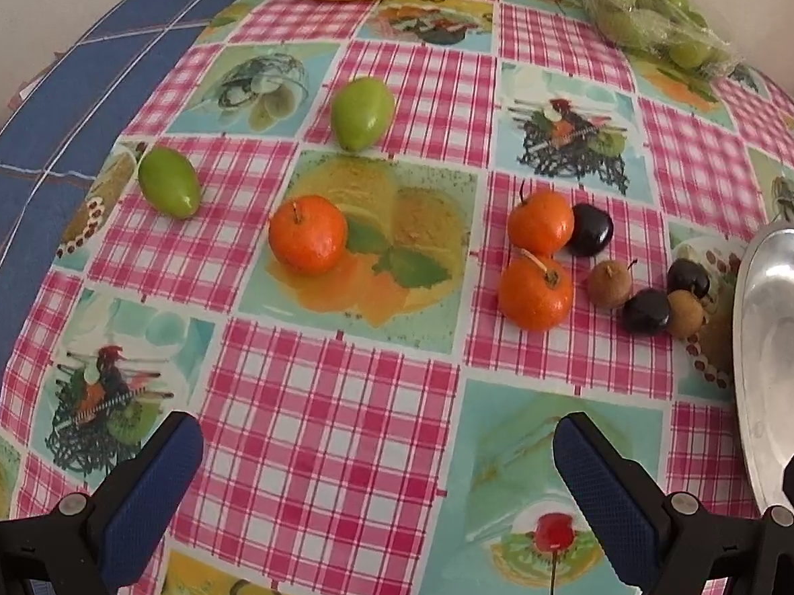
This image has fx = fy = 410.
Q1. Approaching the tangerine near (309, 228) to sweep it over to the dark cherry near (593, 228): come at it from the left or right, in camera terms?
A: right B: left
A1. B: left

Q2. If this photo were rotated 90 degrees counterclockwise, would the tangerine near (309, 228) be below or above the dark cherry near (593, 228)?
A: below B: above
A2. A: below

